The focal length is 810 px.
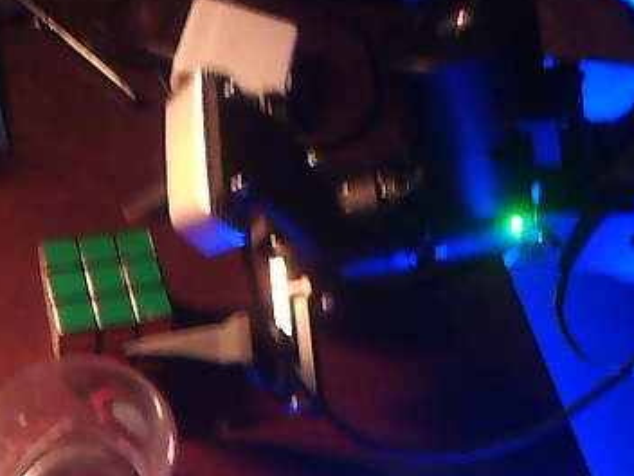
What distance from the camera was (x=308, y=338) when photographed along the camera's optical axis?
0.370 metres

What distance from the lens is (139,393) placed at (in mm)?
347

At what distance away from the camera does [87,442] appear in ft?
1.294

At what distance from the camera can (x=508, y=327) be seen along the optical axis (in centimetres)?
53.3

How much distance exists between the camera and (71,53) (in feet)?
1.915

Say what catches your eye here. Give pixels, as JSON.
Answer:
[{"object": "clear cup", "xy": [72, 464]}]

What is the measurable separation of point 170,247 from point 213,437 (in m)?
0.129

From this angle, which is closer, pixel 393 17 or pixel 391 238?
pixel 391 238

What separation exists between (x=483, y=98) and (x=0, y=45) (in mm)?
388

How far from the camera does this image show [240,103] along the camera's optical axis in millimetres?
334

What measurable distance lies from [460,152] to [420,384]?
20.0 cm

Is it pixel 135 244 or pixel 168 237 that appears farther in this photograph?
pixel 168 237

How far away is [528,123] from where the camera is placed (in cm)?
32.4

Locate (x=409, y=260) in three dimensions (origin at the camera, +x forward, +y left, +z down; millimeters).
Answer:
(373, -42, 10)

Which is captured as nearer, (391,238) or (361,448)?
(391,238)

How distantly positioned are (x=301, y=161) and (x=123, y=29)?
0.941 feet

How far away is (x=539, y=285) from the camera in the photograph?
1.559 m

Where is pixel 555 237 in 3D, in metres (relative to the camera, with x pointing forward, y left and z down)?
(0.343, -0.099, 0.000)
